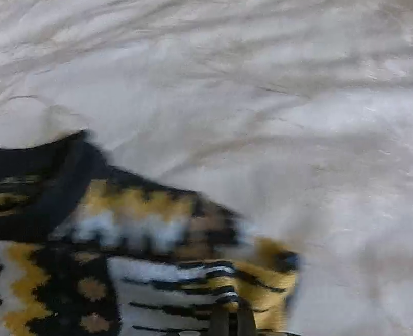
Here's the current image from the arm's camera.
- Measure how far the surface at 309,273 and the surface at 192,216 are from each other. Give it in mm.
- 65 mm.
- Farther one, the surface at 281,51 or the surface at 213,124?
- The surface at 281,51.
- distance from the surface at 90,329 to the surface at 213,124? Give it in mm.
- 144 mm.
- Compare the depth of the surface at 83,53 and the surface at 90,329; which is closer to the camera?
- The surface at 90,329.
